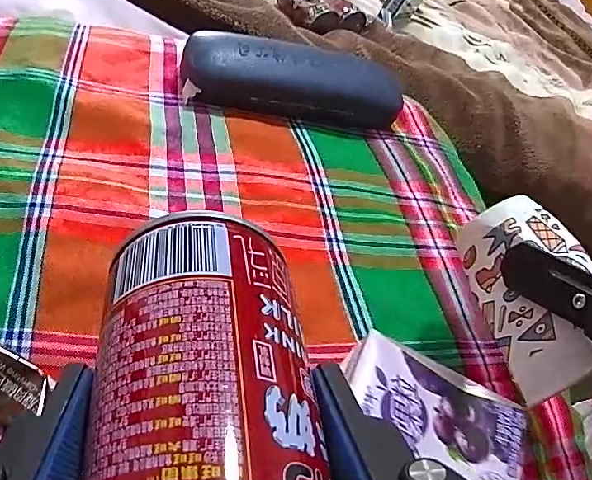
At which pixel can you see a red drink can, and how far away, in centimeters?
[208, 407], 8.3 centimeters

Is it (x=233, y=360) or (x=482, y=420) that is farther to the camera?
(x=482, y=420)

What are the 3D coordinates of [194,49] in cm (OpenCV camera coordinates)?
(-5.6, -11.1, 27.5)

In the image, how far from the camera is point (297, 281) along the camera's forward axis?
0.711ft

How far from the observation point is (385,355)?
0.157 m

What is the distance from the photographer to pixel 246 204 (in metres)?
0.235

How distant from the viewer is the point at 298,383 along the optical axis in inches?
3.79

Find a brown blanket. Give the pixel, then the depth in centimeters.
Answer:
[460,60], 70.6 centimeters

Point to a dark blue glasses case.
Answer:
[286, 77]

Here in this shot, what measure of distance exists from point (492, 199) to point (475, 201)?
33.5cm

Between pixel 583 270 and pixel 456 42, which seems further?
pixel 456 42

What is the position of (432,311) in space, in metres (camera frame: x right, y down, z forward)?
(0.065, 0.033, 0.232)

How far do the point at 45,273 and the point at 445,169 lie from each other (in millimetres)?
255

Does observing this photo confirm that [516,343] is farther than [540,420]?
No

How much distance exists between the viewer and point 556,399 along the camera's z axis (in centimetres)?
22.4

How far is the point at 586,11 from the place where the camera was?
4.758 feet

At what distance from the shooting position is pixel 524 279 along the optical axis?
0.174m

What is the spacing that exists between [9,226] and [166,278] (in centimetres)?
11.6

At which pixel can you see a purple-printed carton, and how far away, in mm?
[435, 407], 152 mm

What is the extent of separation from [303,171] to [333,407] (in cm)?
18.0

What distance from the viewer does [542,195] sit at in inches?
24.76
